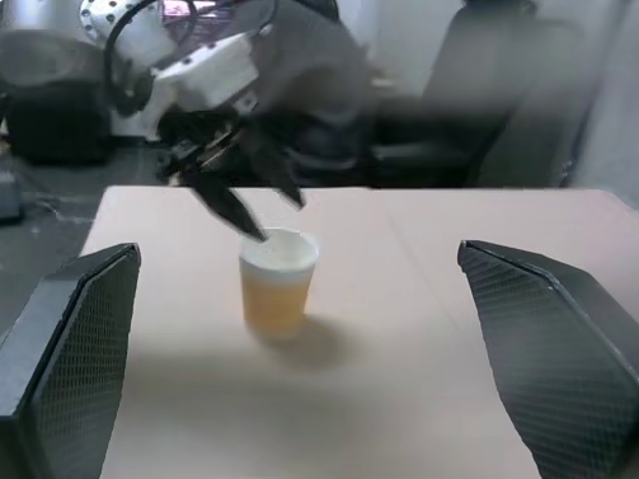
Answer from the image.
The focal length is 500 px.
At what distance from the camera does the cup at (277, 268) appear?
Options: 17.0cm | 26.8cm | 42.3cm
42.3cm

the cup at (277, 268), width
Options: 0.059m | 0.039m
0.059m

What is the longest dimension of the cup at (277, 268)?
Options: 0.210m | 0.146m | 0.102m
0.102m

